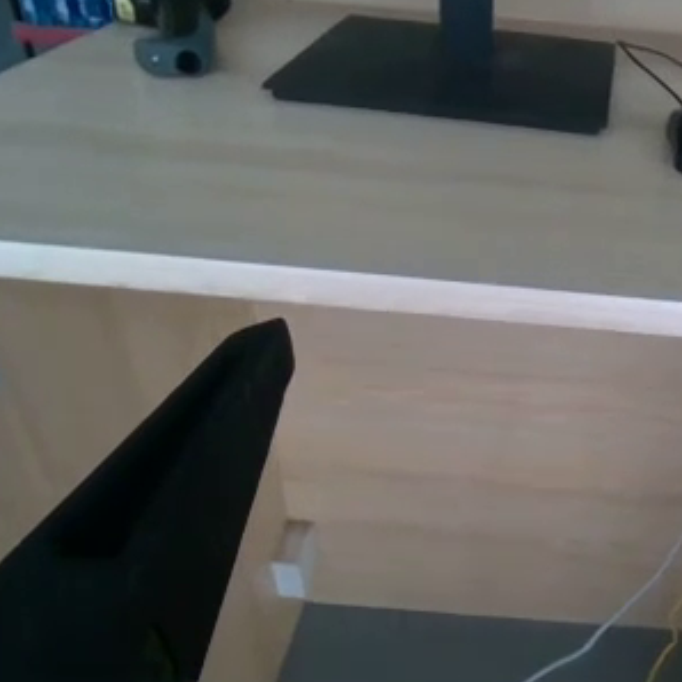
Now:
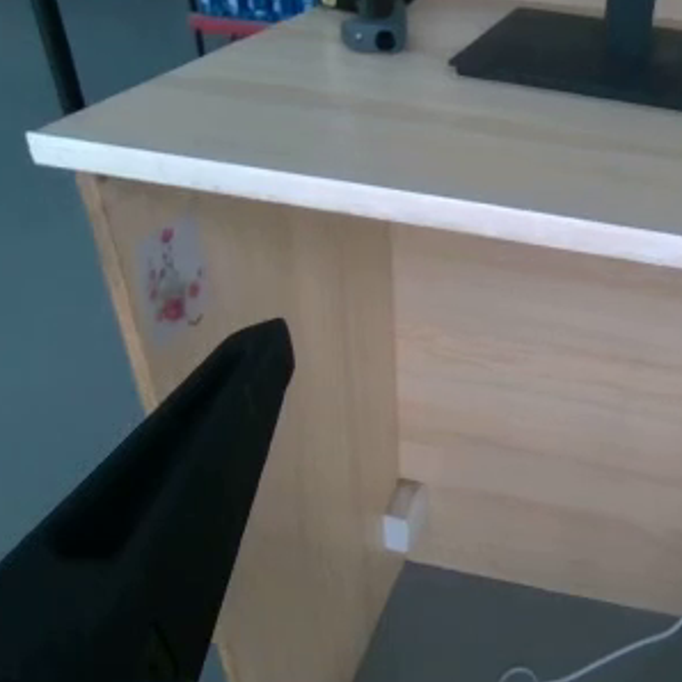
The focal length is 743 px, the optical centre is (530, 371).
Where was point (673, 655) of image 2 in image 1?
[591, 667]
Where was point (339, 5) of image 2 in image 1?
[138, 20]
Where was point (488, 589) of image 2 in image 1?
[395, 622]
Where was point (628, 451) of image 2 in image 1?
[524, 469]
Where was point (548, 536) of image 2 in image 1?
[451, 561]
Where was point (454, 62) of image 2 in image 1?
[269, 85]
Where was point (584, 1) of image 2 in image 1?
[418, 3]
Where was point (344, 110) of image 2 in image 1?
[130, 155]
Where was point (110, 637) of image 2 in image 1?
on the gripper
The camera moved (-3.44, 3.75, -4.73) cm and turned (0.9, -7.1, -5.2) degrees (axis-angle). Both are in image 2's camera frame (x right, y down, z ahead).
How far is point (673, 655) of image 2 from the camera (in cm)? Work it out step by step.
Match in image 1: (591, 667)
Lens distortion: small
Corrected for the turn = (591, 667) rotated by (-0.9, 7.1, 5.2) degrees = (657, 694)
Disparity in y = 694 - 655 = 39 px
Pixels from centre = 694 - 371 = 323 px
Depth = (focal length * move down - pixels from centre * move ahead) / disparity = (743 * 3.75 - 323 * (-4.73)) / 39 = (2786.25 - (-1527.79)) / 39 = 4314.04 / 39 = 110.6 cm
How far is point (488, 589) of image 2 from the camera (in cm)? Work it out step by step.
Match in image 1: (395, 622)
Lens distortion: small
Corrected for the turn = (395, 622) rotated by (-0.9, 7.1, 5.2) degrees = (466, 622)
Disparity in y = 622 - 589 = 33 px
Pixels from centre = 622 - 371 = 251 px
Depth = (focal length * move down - pixels from centre * move ahead) / disparity = (743 * 3.75 - 251 * (-4.73)) / 33 = (2786.25 - (-1187.23)) / 33 = 3973.48 / 33 = 120.4 cm
